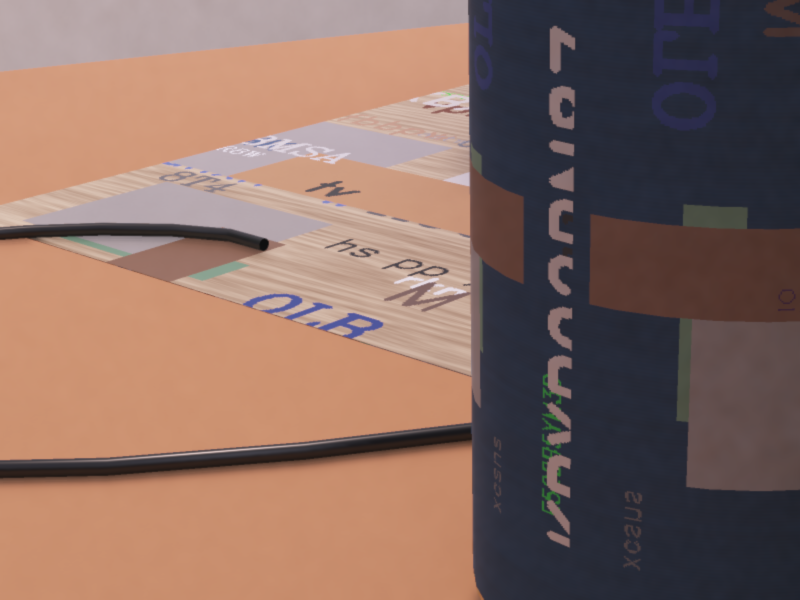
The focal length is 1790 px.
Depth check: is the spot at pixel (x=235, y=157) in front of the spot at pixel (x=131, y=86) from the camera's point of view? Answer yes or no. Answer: yes
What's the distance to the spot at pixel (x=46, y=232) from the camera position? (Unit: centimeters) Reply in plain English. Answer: 45.9 cm, roughly.
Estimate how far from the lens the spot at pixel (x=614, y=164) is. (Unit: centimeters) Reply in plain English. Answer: Roughly 22.1 cm.
